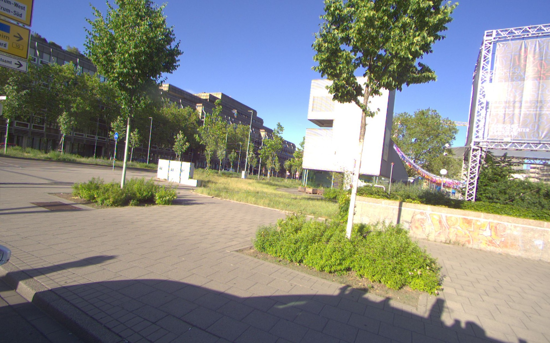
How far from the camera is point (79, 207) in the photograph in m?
7.02

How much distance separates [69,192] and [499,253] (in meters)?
12.7

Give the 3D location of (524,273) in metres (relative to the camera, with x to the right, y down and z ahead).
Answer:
(4.84, 1.78, 5.51)

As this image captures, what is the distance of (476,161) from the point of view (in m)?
15.3

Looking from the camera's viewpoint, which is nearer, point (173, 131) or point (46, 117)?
point (46, 117)

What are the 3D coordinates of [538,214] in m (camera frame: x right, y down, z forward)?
(10.09, 1.30, 10.89)

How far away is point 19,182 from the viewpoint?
10.4 metres

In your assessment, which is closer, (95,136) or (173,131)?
(95,136)

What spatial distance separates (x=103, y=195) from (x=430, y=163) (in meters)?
72.2

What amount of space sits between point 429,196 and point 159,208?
12.7 m

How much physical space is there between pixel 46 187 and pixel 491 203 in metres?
18.8

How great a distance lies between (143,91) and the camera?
892 cm

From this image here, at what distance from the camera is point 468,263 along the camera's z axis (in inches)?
226

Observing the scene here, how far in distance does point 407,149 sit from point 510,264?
67099 mm

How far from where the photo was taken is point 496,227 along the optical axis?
23.7 ft

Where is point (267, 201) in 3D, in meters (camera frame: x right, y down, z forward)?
(-0.37, 0.88, 11.44)

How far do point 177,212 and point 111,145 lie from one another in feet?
236

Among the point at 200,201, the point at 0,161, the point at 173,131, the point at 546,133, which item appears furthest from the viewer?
the point at 173,131

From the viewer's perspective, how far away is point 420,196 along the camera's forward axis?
576 inches

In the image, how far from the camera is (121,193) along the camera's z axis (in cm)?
773

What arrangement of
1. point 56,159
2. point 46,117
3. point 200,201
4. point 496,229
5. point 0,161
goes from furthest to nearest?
point 46,117, point 56,159, point 0,161, point 200,201, point 496,229

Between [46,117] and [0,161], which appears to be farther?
[46,117]

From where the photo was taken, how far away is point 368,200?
8768 millimetres
